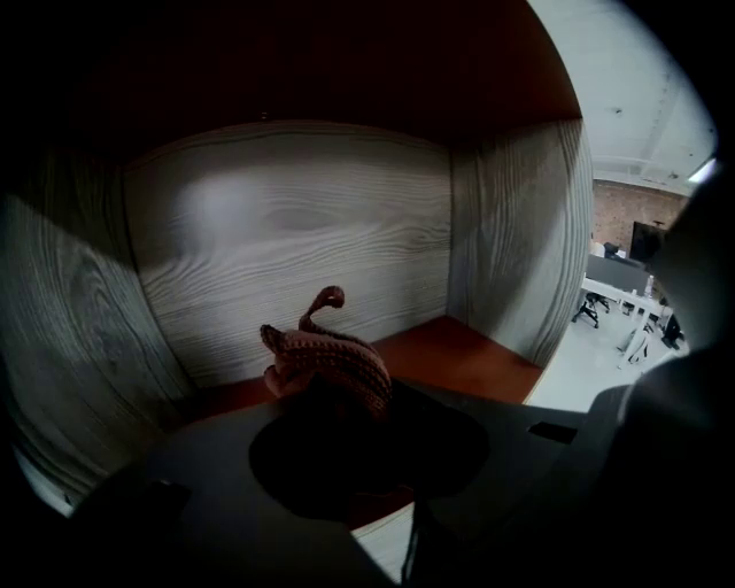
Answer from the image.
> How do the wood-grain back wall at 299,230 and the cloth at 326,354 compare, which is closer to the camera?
Looks like the cloth.
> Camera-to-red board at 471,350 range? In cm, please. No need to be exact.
Approximately 16 centimeters.
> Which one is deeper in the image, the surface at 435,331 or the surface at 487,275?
I'd go with the surface at 435,331.
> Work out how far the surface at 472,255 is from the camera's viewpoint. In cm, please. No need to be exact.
I'd estimate 17 centimeters.
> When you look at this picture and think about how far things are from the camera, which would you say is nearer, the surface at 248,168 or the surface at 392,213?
Closer: the surface at 248,168
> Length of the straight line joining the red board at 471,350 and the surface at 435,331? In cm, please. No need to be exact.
roughly 5 centimeters
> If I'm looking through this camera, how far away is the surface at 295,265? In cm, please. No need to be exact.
13 centimeters from the camera.
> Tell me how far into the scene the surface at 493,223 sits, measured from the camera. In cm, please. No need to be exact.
The camera is 14 centimeters from the surface at 493,223.
